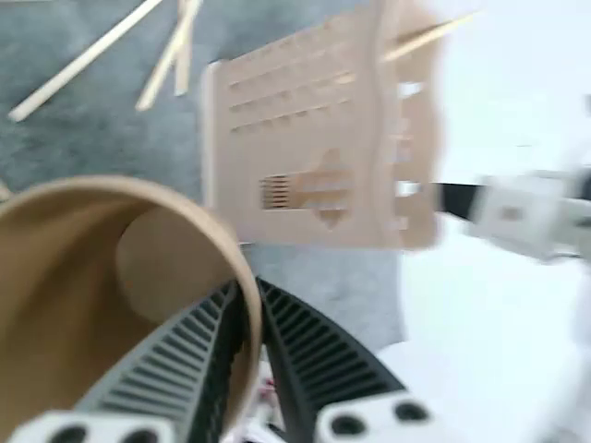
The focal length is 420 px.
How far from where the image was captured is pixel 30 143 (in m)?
0.25

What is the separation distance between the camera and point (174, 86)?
318mm

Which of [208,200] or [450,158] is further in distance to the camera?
[450,158]

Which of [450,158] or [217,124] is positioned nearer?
[217,124]

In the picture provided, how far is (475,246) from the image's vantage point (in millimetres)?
486

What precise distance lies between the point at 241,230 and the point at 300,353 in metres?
0.20

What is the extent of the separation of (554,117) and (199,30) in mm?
525

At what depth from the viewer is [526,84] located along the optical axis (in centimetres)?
60.2

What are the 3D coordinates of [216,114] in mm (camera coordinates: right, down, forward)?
(-51, -75, 311)

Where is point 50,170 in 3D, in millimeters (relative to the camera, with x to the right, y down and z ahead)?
(-141, -27, 253)

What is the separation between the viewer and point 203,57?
0.34 m

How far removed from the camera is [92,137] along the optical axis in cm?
27.3

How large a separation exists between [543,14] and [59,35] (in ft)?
1.97

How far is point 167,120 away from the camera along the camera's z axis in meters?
0.30

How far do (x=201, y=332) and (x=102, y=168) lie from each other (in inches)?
7.94

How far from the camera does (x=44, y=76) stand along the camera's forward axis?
271 millimetres

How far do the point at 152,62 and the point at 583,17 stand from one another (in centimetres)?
57.1

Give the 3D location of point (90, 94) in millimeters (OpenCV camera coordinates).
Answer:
(-131, -82, 283)

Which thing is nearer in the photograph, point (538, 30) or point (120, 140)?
point (120, 140)

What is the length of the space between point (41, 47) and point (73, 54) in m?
0.02

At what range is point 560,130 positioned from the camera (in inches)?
23.94
